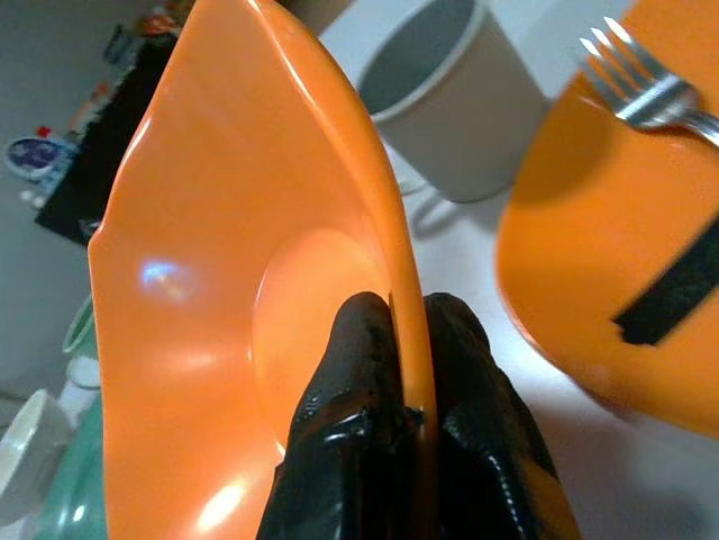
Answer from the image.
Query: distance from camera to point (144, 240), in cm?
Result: approximately 18.5 cm
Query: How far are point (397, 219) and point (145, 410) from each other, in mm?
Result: approximately 164 mm
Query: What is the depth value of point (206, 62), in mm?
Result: approximately 120 mm
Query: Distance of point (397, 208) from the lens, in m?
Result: approximately 0.069 m
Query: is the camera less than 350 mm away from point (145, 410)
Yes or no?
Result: yes
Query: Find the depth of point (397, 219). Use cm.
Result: approximately 6.8 cm
